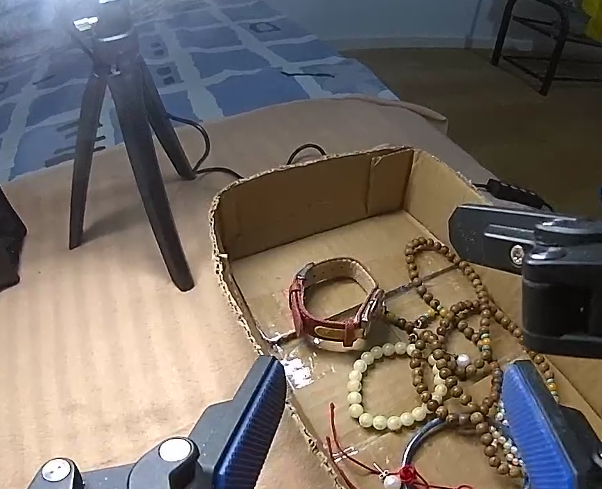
The distance between the lens and the point at (347, 112) is 0.50 meters.
The camera is separated from the point at (410, 19) by 1.67 meters.
From the lens, the point at (307, 40) is about 0.76 meters away.
Measured from the camera, the point at (143, 439) is 0.22 meters away.
The point at (292, 63) is at a depth of 0.66 meters.
The point at (261, 279) lies at roughly 0.30 meters from the camera.
The depth of the point at (425, 75) is 1.51 meters.
The direct distance between the point at (261, 279) and the point at (307, 40) works out to 0.62 meters.
